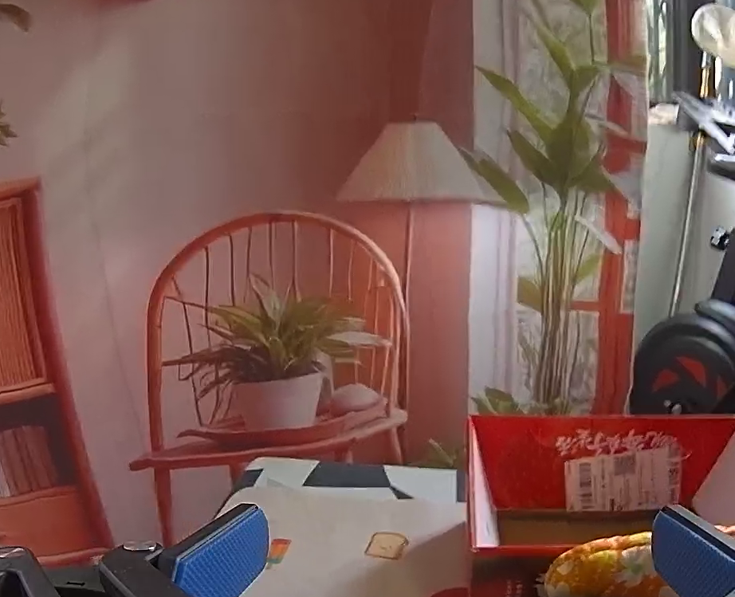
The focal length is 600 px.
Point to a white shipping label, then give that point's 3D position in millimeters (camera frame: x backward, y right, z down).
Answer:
[617,481], at (-581, 268, 196)

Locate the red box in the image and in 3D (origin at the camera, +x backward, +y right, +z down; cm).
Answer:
[509, 477], at (-60.3, 15.0, 19.1)

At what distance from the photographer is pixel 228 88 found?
800 millimetres

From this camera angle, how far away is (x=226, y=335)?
0.878 metres

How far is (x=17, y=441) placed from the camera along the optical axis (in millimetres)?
781

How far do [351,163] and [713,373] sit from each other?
3.133ft

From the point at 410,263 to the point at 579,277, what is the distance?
0.345 metres

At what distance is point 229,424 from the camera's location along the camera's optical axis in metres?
0.910

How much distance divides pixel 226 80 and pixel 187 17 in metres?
0.115

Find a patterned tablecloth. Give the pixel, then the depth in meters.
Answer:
(342, 565), 0.561 meters

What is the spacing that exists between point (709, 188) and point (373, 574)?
146.4 centimetres

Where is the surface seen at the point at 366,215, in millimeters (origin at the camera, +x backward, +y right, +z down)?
(-912, -4, -127)

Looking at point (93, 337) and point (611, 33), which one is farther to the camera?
point (611, 33)

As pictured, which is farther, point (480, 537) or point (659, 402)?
point (659, 402)

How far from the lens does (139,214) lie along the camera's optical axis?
2.613 ft

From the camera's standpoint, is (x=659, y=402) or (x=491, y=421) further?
(x=659, y=402)

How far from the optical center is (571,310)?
1.073 m

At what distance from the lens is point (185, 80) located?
0.778 metres

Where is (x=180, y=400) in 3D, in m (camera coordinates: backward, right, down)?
(-0.875, -0.290, 0.149)

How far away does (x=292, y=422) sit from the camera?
0.942 m
